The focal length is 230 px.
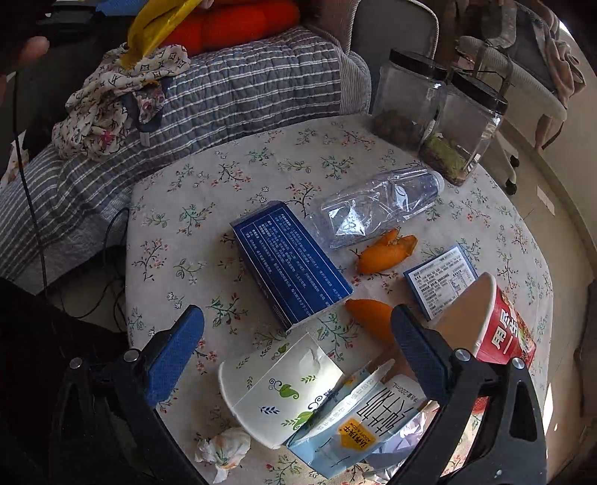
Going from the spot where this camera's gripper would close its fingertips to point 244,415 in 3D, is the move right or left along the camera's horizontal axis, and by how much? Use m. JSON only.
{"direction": "left", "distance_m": 0.039}

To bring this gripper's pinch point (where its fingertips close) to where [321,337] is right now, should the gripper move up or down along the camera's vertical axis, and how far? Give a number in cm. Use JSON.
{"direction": "down", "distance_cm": 5.0}

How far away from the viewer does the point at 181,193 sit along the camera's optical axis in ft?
0.95

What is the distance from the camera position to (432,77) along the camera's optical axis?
0.712ft

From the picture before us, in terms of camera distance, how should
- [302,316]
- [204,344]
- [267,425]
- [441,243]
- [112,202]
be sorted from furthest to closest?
1. [112,202]
2. [441,243]
3. [204,344]
4. [302,316]
5. [267,425]

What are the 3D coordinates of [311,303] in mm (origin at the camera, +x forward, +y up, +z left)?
(177, -46, -10)

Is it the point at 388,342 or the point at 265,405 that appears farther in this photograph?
the point at 388,342

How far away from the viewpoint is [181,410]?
0.16m

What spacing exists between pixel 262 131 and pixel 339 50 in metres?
0.20

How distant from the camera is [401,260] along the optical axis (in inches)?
8.94

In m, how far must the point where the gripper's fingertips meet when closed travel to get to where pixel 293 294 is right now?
0.05

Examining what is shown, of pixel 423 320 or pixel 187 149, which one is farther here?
pixel 187 149

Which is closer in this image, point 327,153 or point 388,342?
point 388,342

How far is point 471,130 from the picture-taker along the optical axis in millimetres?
227

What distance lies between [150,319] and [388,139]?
16.71 inches

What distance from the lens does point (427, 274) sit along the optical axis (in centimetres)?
20.9

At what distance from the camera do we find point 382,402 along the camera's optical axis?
0.13 meters

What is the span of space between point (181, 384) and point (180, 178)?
0.904ft

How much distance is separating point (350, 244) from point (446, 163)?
0.22 metres

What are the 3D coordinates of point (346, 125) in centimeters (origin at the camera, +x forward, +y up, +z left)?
(35.8, 20.6, -8.4)

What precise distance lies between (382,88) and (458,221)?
233mm

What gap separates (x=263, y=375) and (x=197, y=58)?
0.43 metres

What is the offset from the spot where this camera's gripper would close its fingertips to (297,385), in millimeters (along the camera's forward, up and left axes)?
(7, -60, 2)

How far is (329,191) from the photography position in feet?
0.93

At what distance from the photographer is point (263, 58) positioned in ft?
0.89

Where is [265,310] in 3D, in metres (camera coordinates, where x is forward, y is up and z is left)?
(0.215, -0.064, 0.032)

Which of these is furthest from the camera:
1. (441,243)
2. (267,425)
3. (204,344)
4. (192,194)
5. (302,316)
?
(192,194)
